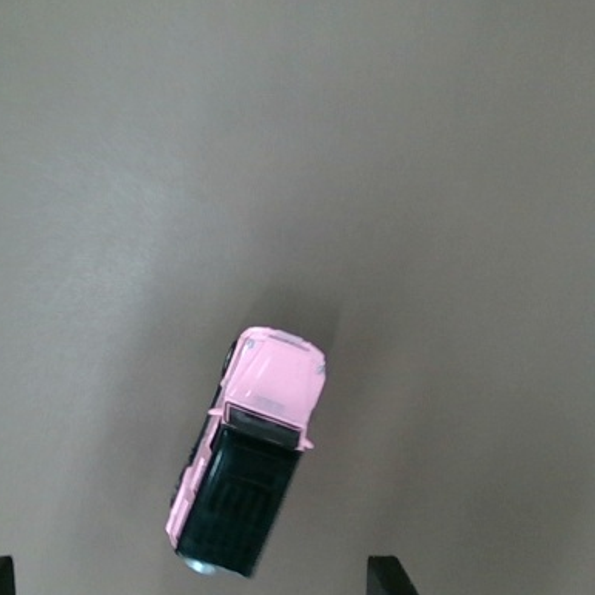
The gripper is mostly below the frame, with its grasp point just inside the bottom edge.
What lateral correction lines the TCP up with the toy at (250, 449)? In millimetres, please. 20 mm right
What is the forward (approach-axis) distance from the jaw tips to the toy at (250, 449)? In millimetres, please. 109 mm
